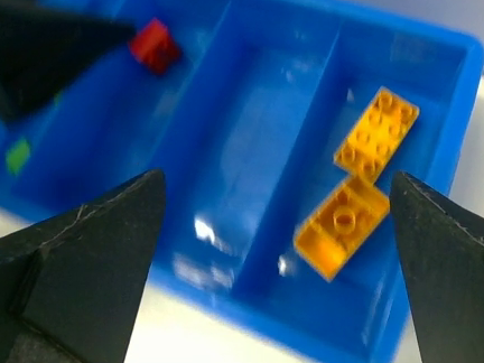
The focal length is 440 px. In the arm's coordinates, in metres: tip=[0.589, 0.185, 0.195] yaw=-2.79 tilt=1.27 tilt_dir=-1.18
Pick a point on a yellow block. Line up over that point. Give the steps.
Yellow block: pixel (368, 148)
Spot straight below the gripper: (310, 238)
Gap right in the image ≈ 0.039 m
Gap up in the image ≈ 0.062 m
Image right, in the arm's axes = (cos(yaw), sin(yaw)) = (cos(-2.79), sin(-2.79)) = (-0.939, -0.344)
Image up, in the arm's axes = (-sin(yaw), cos(yaw)) = (0.344, -0.939)
Move = gap right × image right + gap up × image up = 0.039 × (-0.939, -0.344) + 0.062 × (0.344, -0.939) = (-0.015, -0.072) m
Target = tip + move = (0.589, 0.185) + (-0.015, -0.072) = (0.574, 0.113) m
Distance to move = √((-0.015)² + (-0.072)²) = 0.074 m
Lined up before the move (within 0.02 m)? 0.074 ≥ 0.02, so no
